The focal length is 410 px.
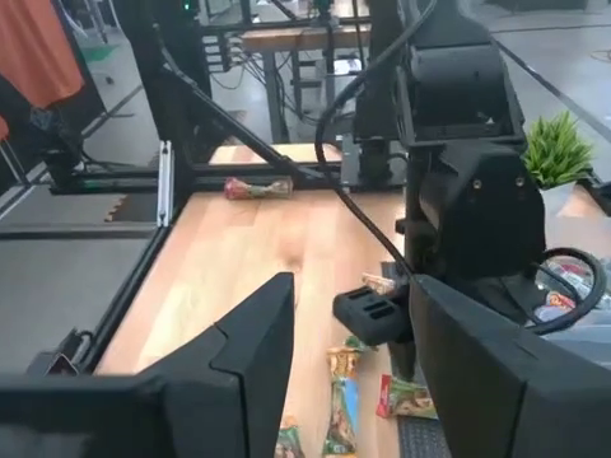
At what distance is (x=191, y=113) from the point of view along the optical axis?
0.73m

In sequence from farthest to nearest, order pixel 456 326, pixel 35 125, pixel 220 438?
pixel 35 125 → pixel 456 326 → pixel 220 438

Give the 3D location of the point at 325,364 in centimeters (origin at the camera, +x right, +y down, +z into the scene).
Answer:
(2.3, 15.3, 46.5)

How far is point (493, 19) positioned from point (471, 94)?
534.3 cm

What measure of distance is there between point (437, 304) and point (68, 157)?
853mm

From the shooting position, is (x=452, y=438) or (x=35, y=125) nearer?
(x=452, y=438)

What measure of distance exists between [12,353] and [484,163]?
183.3 cm

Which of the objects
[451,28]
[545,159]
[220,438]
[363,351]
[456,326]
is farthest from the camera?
[545,159]

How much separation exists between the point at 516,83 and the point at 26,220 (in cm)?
354.4

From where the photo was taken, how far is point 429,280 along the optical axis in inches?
3.94

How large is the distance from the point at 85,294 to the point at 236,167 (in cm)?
129.9

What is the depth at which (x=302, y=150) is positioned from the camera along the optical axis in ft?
2.85

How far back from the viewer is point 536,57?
3.66m

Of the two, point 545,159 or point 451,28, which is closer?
point 451,28

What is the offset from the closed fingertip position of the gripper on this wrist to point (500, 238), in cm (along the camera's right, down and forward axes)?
(10.3, -1.2, 13.2)

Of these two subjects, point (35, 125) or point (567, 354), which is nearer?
point (567, 354)

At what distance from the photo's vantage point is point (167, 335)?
0.52 m

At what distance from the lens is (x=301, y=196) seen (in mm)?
744

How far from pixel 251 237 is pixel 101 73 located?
3837 millimetres

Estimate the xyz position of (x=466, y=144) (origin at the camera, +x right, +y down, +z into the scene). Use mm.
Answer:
(99, -52, 249)

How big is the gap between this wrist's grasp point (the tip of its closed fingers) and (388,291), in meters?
0.23

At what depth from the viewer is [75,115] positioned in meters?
3.13

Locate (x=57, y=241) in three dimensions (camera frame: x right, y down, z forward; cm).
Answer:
(-124.7, 6.0, 208.9)

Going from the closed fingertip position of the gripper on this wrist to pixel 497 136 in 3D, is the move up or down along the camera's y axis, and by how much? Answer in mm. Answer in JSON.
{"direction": "up", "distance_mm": 79}

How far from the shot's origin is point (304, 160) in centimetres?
79.9

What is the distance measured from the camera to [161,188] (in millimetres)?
721

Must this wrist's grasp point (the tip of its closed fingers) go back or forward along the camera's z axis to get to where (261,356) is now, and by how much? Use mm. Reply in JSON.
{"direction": "back", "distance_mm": 39}
